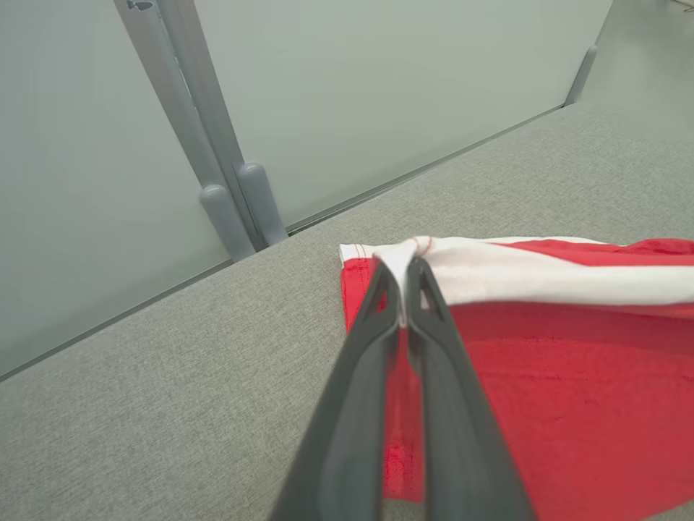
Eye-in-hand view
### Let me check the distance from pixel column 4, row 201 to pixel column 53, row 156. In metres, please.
0.072 m

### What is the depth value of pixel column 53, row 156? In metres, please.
0.405 m

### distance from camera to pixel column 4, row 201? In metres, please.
0.406 m

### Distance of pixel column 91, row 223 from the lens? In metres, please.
0.477 m

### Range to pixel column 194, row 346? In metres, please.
0.246 m

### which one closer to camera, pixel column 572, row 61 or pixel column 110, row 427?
Pixel column 110, row 427

